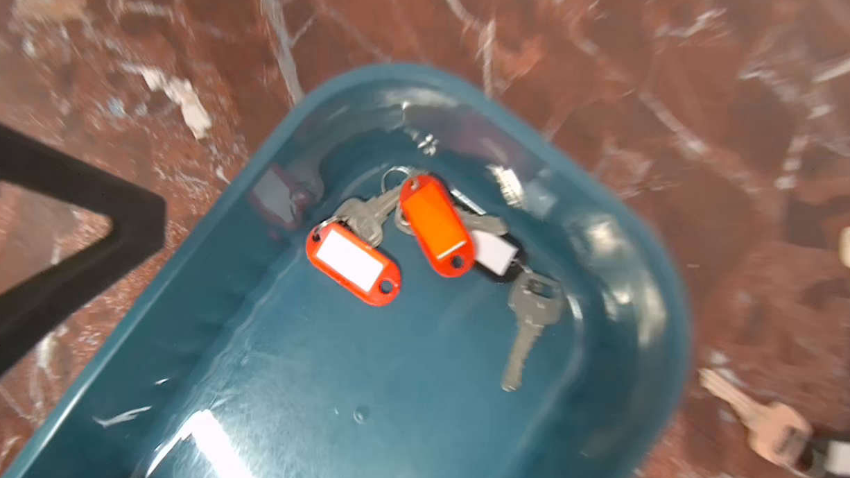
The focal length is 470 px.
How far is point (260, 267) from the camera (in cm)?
20.9
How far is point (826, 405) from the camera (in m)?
0.220
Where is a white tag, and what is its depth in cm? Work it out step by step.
Position in the image: (339, 254)
Edge pixels: (323, 240), (377, 279)
Span in the image = √((377 − 323)² + (279 − 240)²) = 67 px
Real span ≈ 3.0 cm
Depth = focal length × real span / span in the image = 470 × 3.0 / 67 = 21.0 cm
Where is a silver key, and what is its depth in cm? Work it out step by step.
Position in the image: (533, 294)
Edge pixels: (502, 379), (546, 278)
Span in the image = √((546 − 502)² + (379 − 278)²) = 110 px
Real span ≈ 4.9 cm
Depth = focal length × real span / span in the image = 470 × 4.9 / 110 = 20.9 cm
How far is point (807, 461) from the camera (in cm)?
21.6
